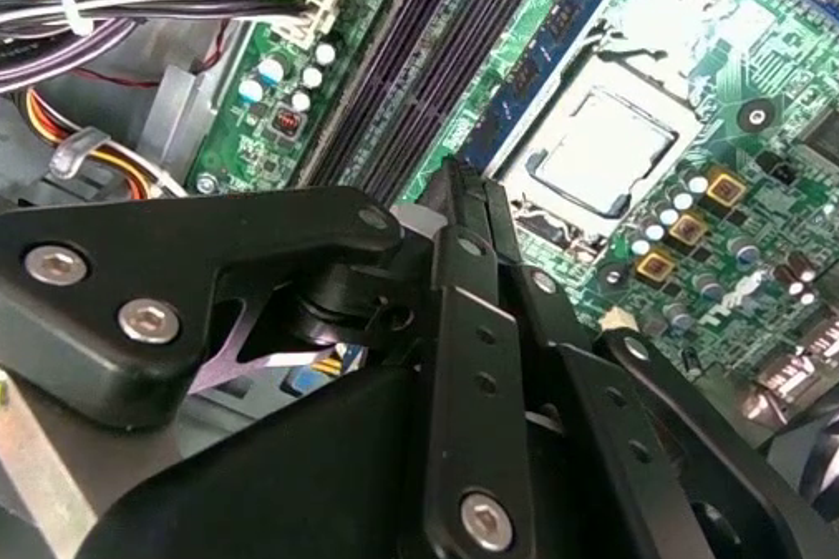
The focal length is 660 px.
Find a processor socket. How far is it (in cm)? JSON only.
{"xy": [602, 151], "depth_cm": 21.9}
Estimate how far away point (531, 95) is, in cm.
18.5
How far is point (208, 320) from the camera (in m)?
0.079
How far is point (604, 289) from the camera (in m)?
0.255
